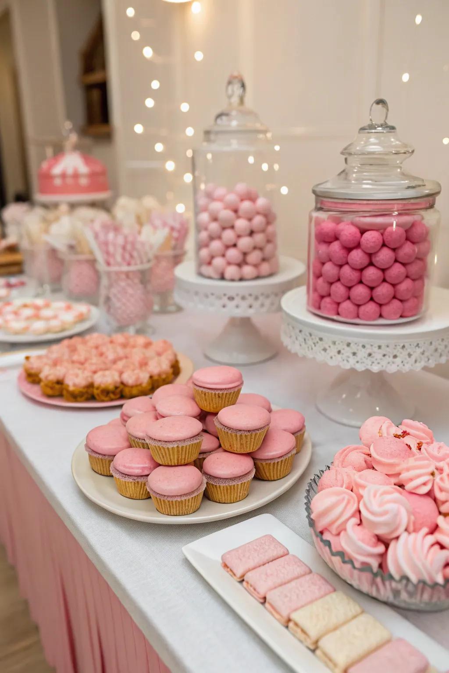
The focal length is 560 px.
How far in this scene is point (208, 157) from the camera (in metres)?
1.35

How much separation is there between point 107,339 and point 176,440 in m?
0.59

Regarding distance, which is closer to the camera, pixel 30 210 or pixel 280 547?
pixel 280 547

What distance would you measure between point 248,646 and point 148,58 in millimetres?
2084

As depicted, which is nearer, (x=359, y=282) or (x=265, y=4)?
(x=359, y=282)

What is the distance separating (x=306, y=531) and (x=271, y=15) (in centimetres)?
138

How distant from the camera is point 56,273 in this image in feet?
6.34

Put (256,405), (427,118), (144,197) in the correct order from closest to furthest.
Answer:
(256,405), (427,118), (144,197)

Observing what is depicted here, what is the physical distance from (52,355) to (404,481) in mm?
818

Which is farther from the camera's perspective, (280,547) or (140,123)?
(140,123)

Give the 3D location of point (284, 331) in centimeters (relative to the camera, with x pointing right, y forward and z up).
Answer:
(11, 103, 1)

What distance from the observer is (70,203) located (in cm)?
257

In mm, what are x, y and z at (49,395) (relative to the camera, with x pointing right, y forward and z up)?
(-351, 1128, -119)

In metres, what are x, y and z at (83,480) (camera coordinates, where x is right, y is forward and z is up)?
(-0.20, 0.81, -0.21)

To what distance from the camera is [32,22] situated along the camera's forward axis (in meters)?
3.28

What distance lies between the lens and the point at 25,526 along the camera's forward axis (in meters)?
1.16

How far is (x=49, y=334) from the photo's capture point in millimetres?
1469

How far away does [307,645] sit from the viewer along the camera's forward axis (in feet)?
1.75

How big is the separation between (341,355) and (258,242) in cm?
41

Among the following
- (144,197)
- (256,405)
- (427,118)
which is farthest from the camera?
(144,197)

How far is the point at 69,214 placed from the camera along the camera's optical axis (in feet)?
6.88

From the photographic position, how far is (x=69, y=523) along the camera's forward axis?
775 mm

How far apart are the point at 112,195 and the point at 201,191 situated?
1.40m
